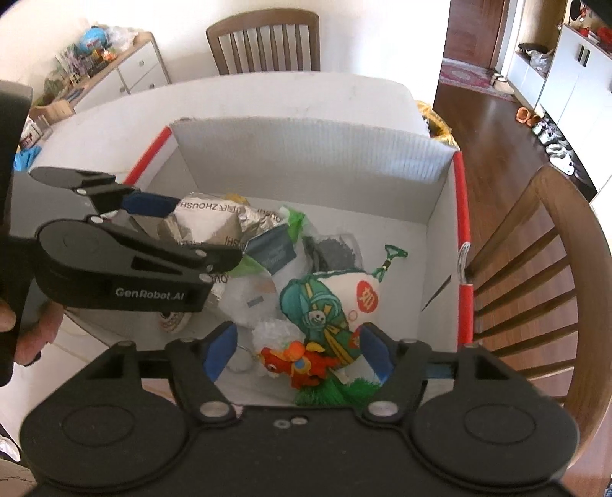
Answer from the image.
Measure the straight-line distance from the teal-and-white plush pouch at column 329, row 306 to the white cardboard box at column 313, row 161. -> ~14.6 cm.
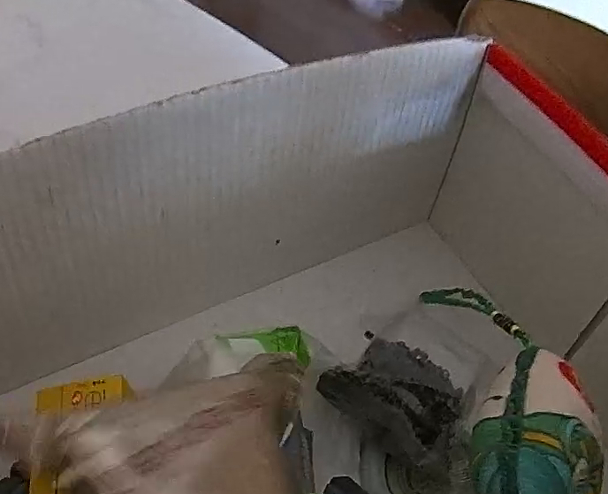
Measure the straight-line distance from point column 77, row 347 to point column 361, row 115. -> ~14.1 cm.
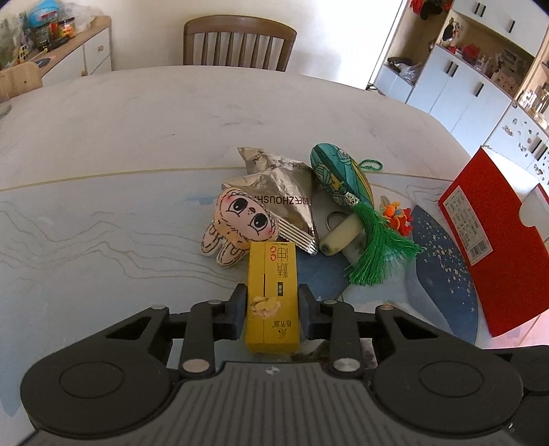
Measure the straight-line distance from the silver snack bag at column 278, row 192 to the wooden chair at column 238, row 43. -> ~98.7 cm.
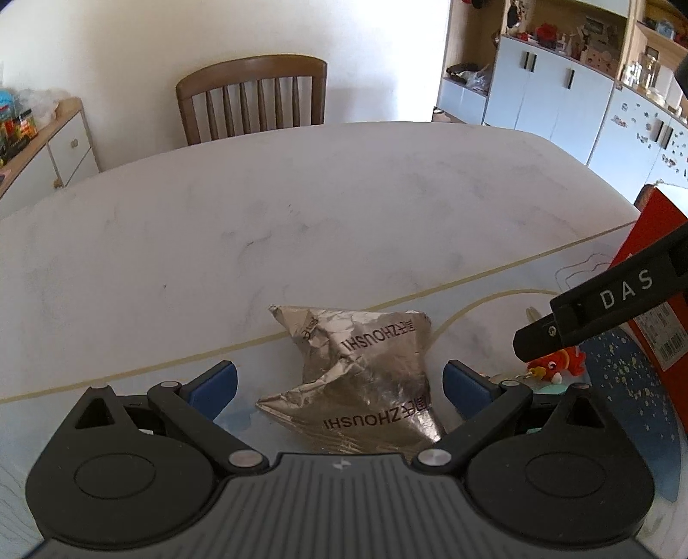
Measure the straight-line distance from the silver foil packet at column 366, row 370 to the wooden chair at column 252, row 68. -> ~94.4 cm.
